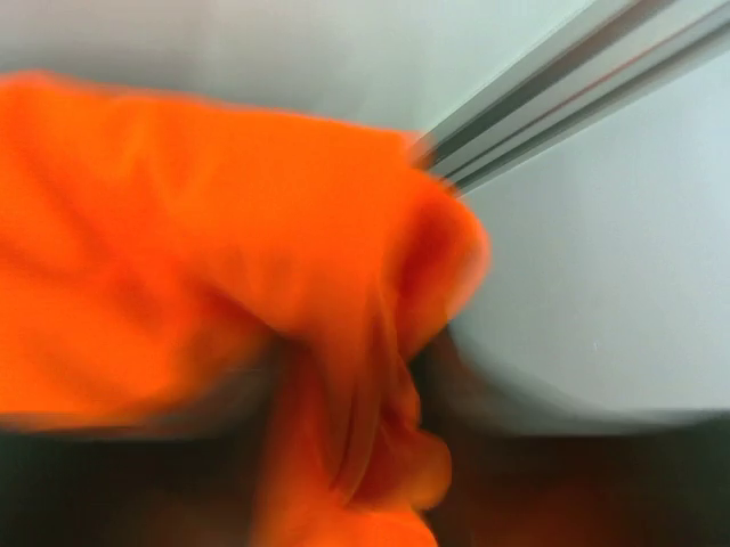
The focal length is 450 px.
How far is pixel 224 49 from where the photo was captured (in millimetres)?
160

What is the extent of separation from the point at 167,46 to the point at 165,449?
147 mm

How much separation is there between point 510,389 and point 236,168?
0.094m

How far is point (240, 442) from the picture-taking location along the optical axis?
0.094 metres

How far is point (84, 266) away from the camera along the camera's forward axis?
0.426 feet

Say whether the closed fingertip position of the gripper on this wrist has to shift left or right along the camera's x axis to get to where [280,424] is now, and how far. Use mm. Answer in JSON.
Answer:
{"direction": "left", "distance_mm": 22}

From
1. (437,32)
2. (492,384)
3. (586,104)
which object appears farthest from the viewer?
(586,104)

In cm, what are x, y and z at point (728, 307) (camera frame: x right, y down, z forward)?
(12.4, 1.1, 14.9)

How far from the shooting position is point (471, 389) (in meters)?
0.095

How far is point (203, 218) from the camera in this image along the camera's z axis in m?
0.126

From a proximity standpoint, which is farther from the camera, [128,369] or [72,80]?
[72,80]

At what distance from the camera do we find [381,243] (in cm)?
12.7

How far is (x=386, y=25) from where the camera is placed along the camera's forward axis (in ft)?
0.517

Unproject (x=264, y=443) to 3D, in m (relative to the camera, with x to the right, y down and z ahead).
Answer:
(-0.026, 0.044, 0.116)

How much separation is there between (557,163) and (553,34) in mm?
57

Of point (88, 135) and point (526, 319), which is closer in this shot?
point (88, 135)

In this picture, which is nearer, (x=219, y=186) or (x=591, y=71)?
(x=219, y=186)

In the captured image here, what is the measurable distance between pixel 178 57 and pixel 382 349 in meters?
0.129

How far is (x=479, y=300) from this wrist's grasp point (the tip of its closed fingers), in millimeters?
126

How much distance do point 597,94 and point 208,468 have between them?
0.631ft

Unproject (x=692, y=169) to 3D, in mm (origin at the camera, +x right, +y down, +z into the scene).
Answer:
(118, -38, 158)

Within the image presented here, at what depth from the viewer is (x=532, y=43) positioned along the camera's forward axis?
17.5 centimetres

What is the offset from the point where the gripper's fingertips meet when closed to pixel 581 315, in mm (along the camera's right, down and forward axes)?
(99, -3, 49)

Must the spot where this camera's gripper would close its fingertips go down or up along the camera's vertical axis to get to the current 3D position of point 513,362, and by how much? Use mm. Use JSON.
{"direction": "down", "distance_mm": 26}

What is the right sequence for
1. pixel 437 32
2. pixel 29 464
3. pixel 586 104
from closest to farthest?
1. pixel 29 464
2. pixel 437 32
3. pixel 586 104

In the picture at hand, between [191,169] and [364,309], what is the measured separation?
0.211 feet

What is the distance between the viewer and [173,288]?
0.427 ft
